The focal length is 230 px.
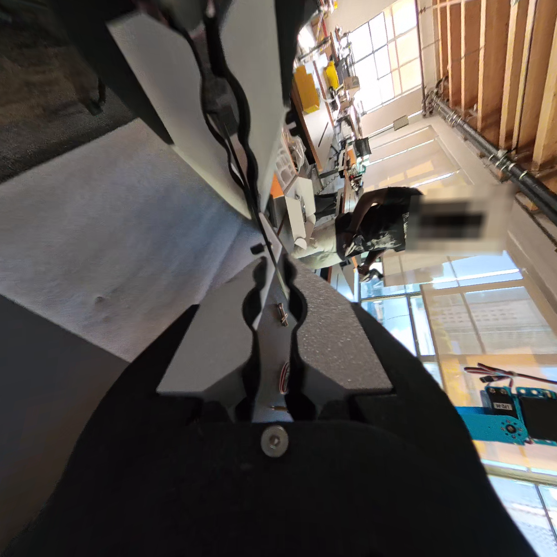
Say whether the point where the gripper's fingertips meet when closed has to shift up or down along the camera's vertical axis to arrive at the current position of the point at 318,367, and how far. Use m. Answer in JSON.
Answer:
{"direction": "down", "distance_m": 0.040}

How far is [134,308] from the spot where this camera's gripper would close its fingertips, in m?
0.145

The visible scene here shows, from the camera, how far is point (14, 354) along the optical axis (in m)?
0.145

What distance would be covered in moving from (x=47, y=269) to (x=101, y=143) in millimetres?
122

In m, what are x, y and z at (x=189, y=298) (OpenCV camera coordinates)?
(-0.100, 0.022, 0.260)

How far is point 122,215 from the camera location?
0.700 feet

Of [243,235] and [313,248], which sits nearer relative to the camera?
[243,235]

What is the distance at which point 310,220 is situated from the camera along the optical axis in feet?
5.303

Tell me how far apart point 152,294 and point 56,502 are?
0.649 ft

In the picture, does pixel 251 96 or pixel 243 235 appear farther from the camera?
pixel 243 235

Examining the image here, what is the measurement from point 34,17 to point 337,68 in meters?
4.827

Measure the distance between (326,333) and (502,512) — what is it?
52 mm

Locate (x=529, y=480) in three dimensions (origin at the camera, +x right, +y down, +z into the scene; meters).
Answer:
(2.396, 1.931, 2.230)

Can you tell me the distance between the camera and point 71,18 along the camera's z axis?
0.079 m

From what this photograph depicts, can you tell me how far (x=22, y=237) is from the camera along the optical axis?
0.510ft

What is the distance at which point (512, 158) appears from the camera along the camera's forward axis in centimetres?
385.9

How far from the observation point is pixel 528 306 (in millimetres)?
3171

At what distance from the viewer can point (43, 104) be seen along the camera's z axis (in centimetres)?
103.7

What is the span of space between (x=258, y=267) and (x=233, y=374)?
0.062 meters

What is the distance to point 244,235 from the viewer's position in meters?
0.375

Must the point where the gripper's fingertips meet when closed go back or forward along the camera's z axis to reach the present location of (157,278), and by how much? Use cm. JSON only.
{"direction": "forward", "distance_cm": 7.9}

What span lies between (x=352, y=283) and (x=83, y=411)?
170.50 inches

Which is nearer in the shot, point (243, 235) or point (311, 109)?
point (243, 235)

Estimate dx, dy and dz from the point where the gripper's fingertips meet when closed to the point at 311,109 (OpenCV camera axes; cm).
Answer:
(27.9, -140.9, 181.4)

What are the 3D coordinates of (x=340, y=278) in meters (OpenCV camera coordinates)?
(0.624, 0.001, 2.367)

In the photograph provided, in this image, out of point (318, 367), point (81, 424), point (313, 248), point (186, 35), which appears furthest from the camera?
point (313, 248)

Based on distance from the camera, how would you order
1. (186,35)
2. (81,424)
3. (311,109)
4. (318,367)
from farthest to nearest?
(311,109) → (81,424) → (186,35) → (318,367)
